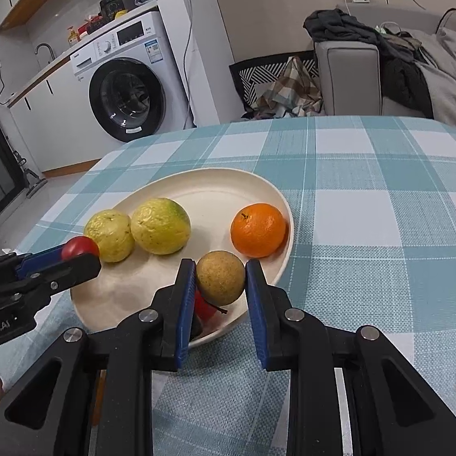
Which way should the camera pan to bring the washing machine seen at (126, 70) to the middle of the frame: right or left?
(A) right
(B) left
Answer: (B) left
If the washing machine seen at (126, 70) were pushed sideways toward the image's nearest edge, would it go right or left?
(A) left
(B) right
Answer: (A) left
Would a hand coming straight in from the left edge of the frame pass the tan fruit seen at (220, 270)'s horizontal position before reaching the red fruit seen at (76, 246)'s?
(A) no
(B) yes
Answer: (A) no
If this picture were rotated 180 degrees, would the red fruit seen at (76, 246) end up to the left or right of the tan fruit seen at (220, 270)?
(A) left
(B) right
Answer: (B) right
